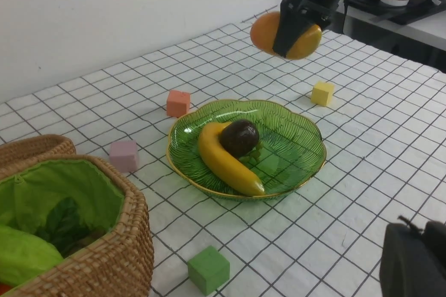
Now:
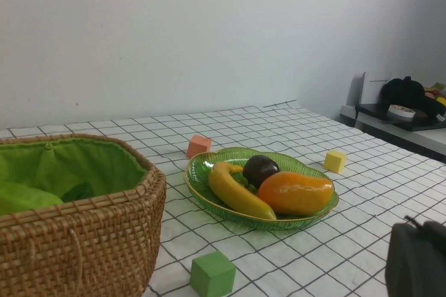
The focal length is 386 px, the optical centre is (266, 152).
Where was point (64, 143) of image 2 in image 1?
[33, 170]
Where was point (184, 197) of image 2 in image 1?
[172, 170]
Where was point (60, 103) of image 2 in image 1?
[21, 71]
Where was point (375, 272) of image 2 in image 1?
[363, 228]
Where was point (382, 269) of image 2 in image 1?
[370, 224]
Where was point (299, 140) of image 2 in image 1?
[284, 66]
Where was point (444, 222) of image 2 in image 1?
[434, 153]
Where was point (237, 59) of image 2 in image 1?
out of view
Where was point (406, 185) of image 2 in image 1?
[397, 108]
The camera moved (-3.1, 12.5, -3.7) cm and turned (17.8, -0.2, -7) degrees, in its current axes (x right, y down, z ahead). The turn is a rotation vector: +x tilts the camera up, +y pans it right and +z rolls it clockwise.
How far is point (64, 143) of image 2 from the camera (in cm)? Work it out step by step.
Match in image 1: (33, 170)
Lens distortion: small
Corrected for the turn = (33, 170) rotated by (-17.8, 0.2, 7) degrees = (14, 264)
Disparity in y = 264 - 143 = 121 px
Pixels from centre = 264 - 152 = 112 px
Depth = (focal length · move down - pixels from centre · move ahead) / disparity = (386 · 12.5 - 112 · (-3.7)) / 121 = (4825 - (-414.4)) / 121 = 5239.4 / 121 = 43.3 cm
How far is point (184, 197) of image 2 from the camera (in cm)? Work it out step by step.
Match in image 1: (172, 170)
Lens distortion: small
Corrected for the turn = (172, 170) rotated by (-17.8, 0.2, 7) degrees = (159, 283)
Disparity in y = 283 - 197 = 86 px
Pixels from centre = 283 - 152 = 131 px
Depth = (focal length · move down - pixels from centre · move ahead) / disparity = (386 · 12.5 - 131 · (-3.7)) / 86 = (4825 - (-484.7)) / 86 = 5309.7 / 86 = 61.7 cm
